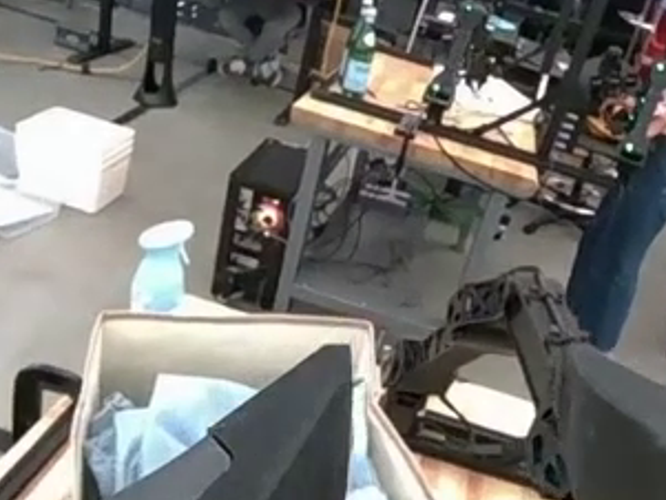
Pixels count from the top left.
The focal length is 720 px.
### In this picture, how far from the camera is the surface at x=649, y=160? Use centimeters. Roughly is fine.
Around 230 cm.

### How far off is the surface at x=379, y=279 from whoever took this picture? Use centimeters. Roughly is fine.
Maybe 293 cm.

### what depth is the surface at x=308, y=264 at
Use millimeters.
About 2914 mm.

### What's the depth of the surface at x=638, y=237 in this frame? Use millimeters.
The depth is 2395 mm.

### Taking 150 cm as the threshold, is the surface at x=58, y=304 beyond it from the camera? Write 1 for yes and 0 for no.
1

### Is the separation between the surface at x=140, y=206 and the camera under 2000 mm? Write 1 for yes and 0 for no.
0

